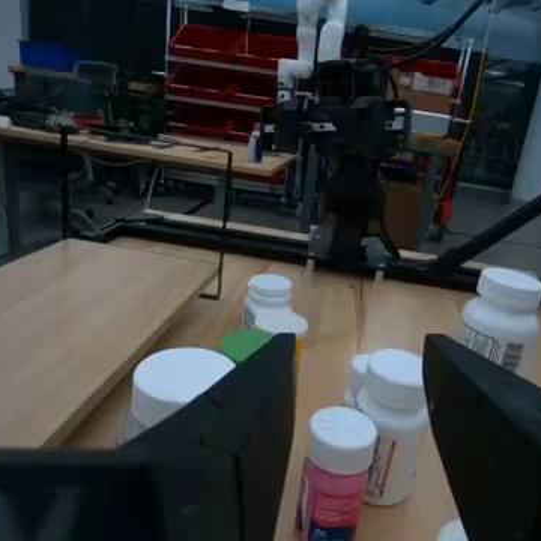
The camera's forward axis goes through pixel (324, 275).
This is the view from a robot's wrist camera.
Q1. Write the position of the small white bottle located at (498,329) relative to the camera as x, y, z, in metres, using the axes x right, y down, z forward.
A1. 0.142, 0.044, 0.396

